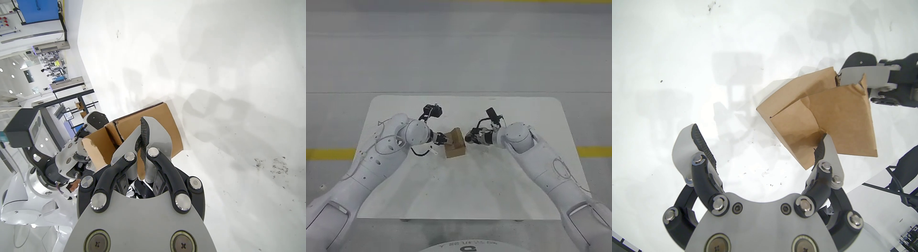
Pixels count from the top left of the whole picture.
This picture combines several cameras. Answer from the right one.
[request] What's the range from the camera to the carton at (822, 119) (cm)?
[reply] 10.6cm.
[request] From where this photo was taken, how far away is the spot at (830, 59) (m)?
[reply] 0.182m.
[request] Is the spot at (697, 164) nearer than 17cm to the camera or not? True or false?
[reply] True.
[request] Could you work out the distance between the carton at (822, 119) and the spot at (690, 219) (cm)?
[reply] 12.8cm.
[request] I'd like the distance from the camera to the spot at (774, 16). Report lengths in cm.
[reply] 14.7cm.
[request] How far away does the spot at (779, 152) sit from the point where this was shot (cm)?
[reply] 21.4cm.
